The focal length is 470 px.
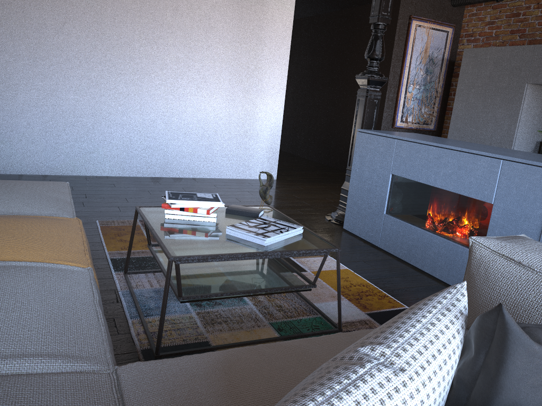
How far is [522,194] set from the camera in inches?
95.9

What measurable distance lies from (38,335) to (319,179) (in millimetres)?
5306

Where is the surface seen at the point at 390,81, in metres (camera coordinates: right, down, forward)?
(1.61, -1.67, 6.28)

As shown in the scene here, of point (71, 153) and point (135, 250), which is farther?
point (71, 153)

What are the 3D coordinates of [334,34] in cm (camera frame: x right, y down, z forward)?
(100, -273, 745)

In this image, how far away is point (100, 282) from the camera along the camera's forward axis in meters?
2.44

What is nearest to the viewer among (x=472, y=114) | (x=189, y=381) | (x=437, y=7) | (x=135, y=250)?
(x=189, y=381)

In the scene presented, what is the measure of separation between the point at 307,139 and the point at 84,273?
271 inches

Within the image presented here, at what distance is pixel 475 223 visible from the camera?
8.93ft

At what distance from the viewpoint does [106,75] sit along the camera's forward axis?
482 centimetres

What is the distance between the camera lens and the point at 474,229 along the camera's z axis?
2727mm

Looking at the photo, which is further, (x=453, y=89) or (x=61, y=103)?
(x=453, y=89)

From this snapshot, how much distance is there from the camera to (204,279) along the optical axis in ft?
6.90

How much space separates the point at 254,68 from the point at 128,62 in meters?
1.42

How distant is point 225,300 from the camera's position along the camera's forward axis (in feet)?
7.73

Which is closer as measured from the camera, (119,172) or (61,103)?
(61,103)

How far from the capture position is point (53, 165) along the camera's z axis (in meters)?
4.82

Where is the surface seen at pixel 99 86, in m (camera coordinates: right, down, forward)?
(-1.76, -1.23, 4.81)

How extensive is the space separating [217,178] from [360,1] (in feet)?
10.8

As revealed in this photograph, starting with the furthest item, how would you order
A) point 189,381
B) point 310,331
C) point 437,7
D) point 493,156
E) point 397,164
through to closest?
point 437,7 → point 397,164 → point 493,156 → point 310,331 → point 189,381

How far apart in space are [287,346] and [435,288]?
1.84 m

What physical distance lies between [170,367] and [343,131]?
21.1ft

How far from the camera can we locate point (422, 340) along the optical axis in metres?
0.67
